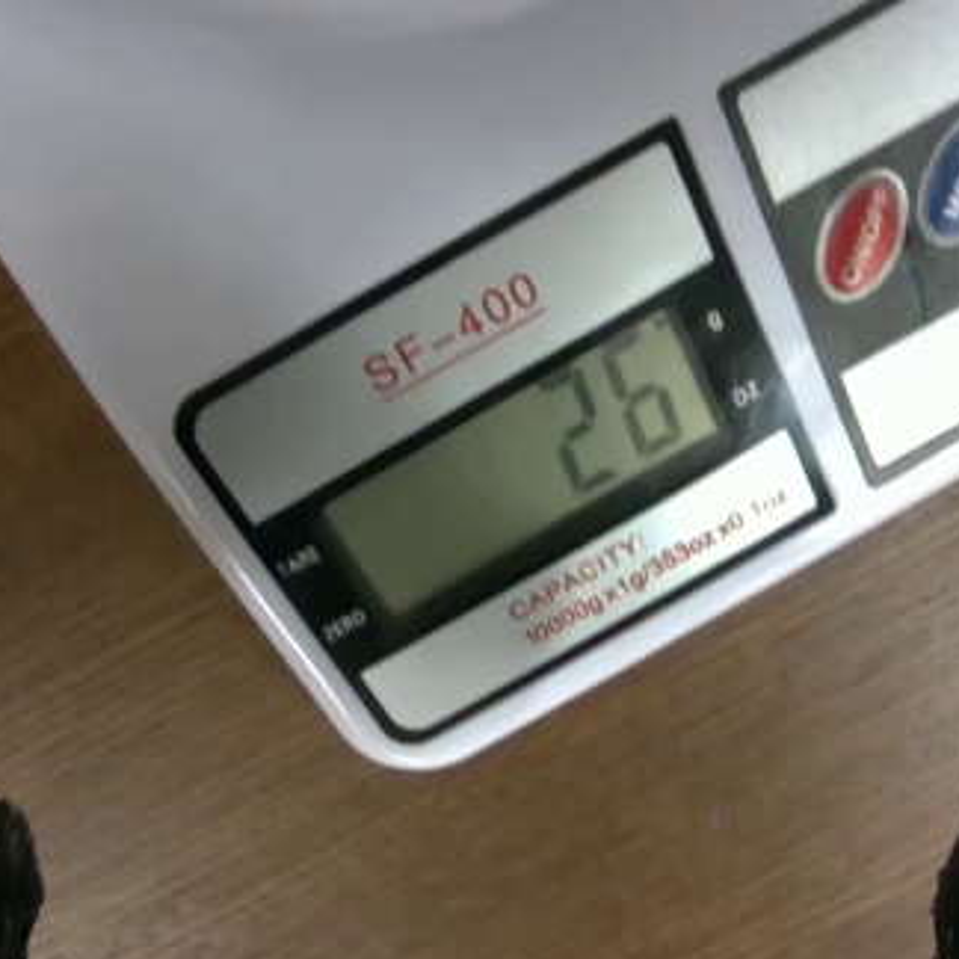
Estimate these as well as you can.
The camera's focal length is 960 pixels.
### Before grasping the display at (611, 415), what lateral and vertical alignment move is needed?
1.4 cm right and 3.2 cm up to line up with the display at (611, 415).

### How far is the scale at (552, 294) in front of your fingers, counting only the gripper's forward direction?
Approx. 4.4 cm.

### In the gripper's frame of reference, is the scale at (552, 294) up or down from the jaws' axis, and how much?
Jog 4.8 cm up.

